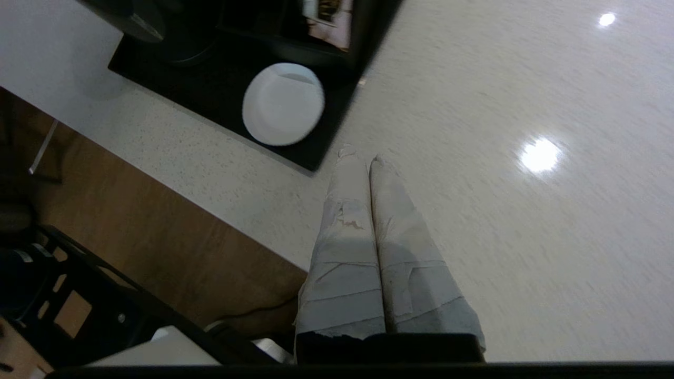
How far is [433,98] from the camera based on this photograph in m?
0.37

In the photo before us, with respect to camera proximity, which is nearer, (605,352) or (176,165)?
(605,352)

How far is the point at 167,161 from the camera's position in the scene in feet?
1.51

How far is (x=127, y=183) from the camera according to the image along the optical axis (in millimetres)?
1437

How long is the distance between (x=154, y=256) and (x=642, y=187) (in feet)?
4.89

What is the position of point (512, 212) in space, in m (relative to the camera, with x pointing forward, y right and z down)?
(0.337, 0.174, 0.023)

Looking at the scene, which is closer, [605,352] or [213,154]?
[605,352]

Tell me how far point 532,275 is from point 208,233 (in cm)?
119.6

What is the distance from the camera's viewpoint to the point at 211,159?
442mm

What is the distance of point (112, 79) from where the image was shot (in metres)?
0.50

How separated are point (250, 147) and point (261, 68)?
0.336 feet

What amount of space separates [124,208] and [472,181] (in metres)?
1.50

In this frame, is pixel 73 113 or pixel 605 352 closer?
pixel 605 352

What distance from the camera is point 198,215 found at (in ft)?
4.32

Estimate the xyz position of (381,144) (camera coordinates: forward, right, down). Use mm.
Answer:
(383, 49, -51)

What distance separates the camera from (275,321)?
1212 millimetres

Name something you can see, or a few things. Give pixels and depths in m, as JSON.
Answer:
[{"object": "white dish", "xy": [284, 103], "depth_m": 0.413}]

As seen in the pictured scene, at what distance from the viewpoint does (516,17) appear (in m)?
0.36
